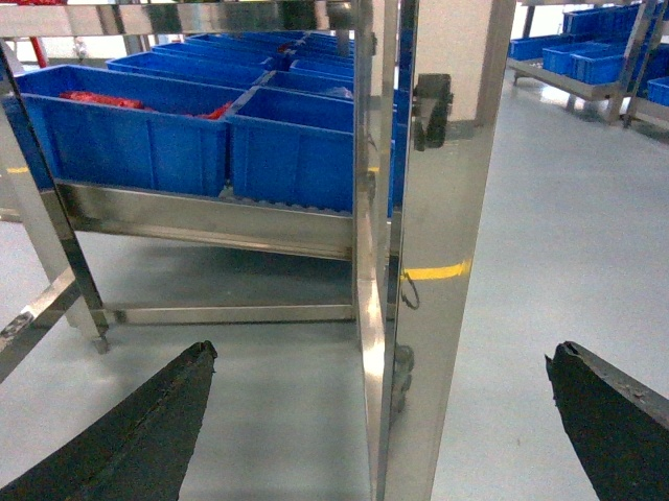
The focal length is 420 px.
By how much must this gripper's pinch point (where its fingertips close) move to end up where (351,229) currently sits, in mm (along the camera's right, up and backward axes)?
(14, 85, -784)

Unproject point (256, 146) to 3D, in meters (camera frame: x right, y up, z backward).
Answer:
(-0.169, 0.227, -0.848)

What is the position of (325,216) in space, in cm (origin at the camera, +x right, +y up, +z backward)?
(-3.1, 8.7, -86.8)

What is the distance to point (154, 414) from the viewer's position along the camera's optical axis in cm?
7.8

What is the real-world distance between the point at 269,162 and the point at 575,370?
836 millimetres

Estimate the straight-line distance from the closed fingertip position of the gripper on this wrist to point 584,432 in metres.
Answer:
0.05

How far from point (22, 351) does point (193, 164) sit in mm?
444

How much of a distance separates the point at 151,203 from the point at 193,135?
16.2 centimetres

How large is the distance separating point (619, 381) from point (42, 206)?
0.88 m

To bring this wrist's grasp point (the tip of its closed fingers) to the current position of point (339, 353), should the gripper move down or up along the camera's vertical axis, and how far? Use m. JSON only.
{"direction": "down", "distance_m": 0.184}

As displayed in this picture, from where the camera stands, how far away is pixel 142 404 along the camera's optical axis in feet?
0.26

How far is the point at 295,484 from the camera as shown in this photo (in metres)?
0.67

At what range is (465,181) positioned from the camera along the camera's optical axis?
19.7 cm

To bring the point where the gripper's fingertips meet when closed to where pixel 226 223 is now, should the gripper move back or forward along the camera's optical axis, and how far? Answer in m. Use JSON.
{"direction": "forward", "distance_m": 0.773}

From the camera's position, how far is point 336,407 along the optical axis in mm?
795

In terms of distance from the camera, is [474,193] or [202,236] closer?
[474,193]

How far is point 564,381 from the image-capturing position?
0.09 metres

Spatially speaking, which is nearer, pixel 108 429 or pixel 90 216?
pixel 108 429

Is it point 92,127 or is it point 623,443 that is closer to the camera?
point 623,443

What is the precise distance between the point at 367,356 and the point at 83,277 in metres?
0.59

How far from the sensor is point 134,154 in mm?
844

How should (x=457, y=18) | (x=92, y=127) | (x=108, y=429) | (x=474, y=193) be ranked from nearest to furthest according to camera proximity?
(x=108, y=429) < (x=457, y=18) < (x=474, y=193) < (x=92, y=127)

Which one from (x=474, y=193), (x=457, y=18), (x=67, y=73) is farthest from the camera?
(x=67, y=73)

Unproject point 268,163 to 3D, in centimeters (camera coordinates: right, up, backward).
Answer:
(-15.0, 19.8, -87.1)

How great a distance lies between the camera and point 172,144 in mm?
835

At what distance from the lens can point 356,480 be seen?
674 millimetres
